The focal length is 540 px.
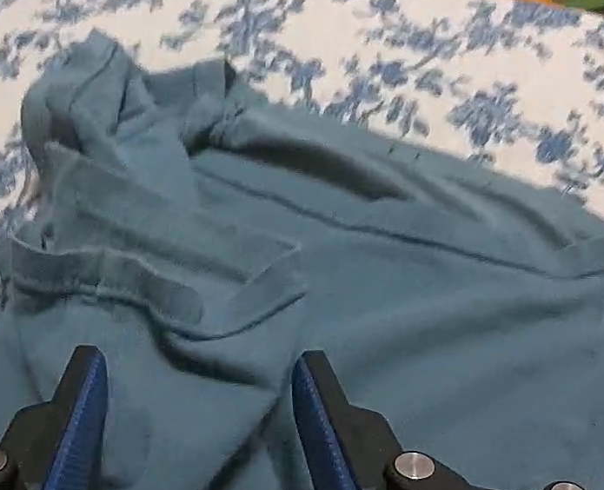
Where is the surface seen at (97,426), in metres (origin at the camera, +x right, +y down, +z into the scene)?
(-0.041, 0.039, 0.102)

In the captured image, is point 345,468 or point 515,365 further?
point 515,365

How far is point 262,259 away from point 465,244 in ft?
0.23

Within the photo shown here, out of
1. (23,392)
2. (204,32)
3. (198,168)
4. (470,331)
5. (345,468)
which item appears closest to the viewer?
(345,468)

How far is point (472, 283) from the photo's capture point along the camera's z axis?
168 mm

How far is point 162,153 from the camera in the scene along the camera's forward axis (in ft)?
0.61

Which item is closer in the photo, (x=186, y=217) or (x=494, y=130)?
(x=186, y=217)

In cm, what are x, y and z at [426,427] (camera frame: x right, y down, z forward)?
(3.7, 5.1, 14.4)

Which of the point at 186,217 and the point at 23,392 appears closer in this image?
the point at 23,392

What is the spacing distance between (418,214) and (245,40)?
144mm

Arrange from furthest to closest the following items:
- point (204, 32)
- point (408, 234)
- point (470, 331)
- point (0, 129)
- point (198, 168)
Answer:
point (204, 32)
point (0, 129)
point (198, 168)
point (408, 234)
point (470, 331)

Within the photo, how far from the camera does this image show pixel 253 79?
0.25 meters

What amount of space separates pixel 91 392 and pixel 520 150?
18.7 centimetres

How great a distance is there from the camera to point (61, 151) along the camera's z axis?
0.17 metres

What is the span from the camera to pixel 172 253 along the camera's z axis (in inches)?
6.22

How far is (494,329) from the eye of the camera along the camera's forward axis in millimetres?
159

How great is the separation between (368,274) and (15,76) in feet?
0.77

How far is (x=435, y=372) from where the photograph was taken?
0.505 ft

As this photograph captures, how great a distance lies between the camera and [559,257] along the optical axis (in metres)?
0.17

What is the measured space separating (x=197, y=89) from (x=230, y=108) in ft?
0.05

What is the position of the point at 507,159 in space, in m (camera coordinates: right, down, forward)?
(0.085, -0.034, 0.207)

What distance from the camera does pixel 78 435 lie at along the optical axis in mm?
87

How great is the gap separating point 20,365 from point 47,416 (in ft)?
0.23
